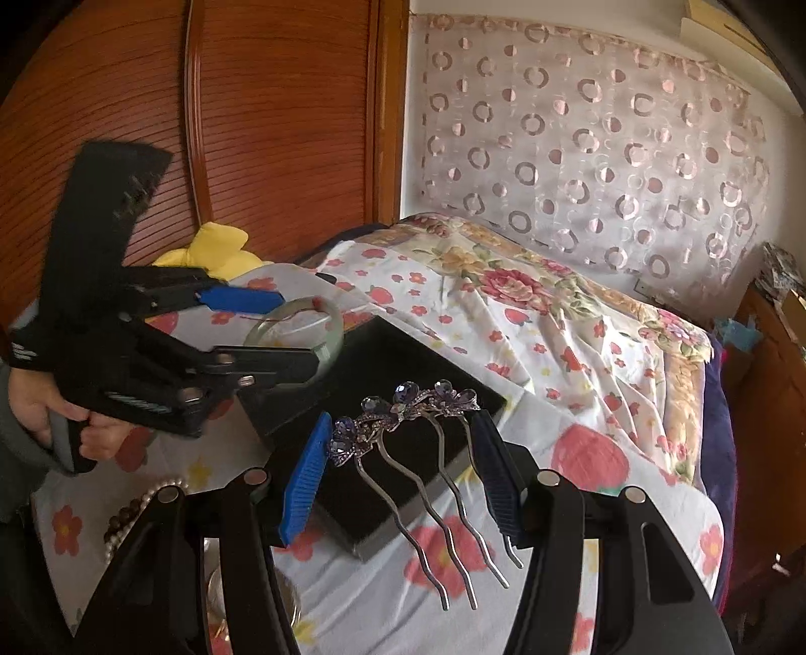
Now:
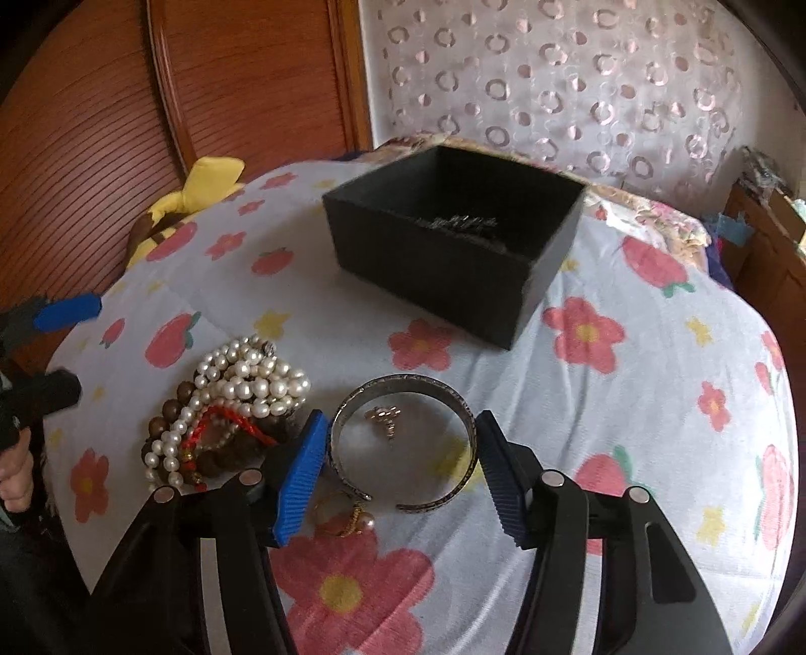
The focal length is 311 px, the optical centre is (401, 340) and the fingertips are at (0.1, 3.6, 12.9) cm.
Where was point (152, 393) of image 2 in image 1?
[115, 487]
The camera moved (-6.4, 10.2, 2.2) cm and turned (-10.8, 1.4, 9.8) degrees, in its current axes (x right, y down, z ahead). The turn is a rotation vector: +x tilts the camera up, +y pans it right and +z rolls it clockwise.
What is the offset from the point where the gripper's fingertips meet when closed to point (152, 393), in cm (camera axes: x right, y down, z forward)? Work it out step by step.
Match in image 1: (115, 487)
Lens distortion: too large to triangulate
Estimated depth ≈ 15.0 cm
Right of the camera ≈ -16.0 cm
Down from the camera ≈ 3.4 cm
From the fingertips = (right, down, depth) - fingertips = (-16.0, 3.4, 15.0) - (0.1, 3.6, 12.9) = (-16.1, -0.2, 2.1) cm
Is that point where the fingertips would close? no
